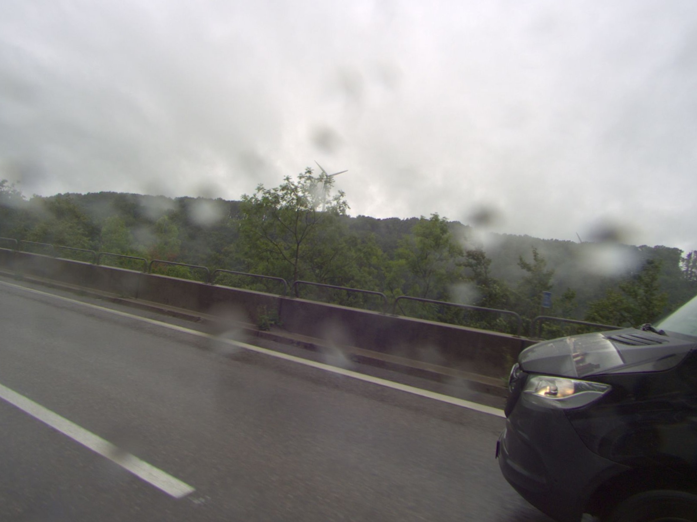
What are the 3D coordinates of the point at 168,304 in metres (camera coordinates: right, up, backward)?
(-4.71, -1.09, -11.16)

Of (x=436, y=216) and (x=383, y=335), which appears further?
(x=436, y=216)

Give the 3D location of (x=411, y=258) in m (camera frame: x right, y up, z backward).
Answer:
(2.54, 0.09, -17.21)

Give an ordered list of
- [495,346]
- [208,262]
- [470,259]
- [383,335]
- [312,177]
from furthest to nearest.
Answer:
1. [208,262]
2. [312,177]
3. [470,259]
4. [383,335]
5. [495,346]

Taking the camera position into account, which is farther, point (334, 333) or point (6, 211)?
point (6, 211)

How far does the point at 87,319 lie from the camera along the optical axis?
8304 millimetres

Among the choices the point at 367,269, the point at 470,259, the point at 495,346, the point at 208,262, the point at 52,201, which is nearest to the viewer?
the point at 495,346

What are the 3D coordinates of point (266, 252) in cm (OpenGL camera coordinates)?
(-395, 38, -2075)

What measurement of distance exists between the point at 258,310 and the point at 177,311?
2406 mm

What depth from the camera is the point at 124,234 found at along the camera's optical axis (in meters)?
27.2

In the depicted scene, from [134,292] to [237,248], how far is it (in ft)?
15.4

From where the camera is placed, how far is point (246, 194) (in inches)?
665

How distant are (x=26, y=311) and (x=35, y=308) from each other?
0.38m

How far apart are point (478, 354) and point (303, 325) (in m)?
3.66

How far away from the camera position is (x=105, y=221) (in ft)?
106

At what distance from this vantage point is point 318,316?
8989 millimetres

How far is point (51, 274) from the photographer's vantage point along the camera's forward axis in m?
14.0

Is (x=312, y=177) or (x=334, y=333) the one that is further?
(x=312, y=177)

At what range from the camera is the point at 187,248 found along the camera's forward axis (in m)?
30.2

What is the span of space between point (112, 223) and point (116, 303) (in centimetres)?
1830

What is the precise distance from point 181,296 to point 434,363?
6.83 meters

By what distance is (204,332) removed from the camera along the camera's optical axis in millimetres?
8480

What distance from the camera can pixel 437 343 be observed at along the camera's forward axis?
772 centimetres
